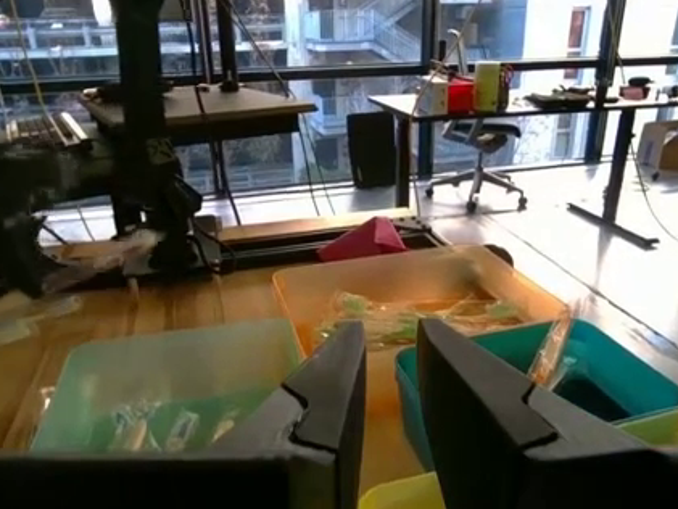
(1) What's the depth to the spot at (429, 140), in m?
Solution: 3.646m
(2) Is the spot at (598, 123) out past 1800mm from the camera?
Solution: yes
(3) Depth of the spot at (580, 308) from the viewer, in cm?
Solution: 226.2cm
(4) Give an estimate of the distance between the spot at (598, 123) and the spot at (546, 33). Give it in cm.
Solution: 81.1cm
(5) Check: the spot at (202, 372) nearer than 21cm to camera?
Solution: no
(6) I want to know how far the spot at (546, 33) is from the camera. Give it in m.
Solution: 3.701m
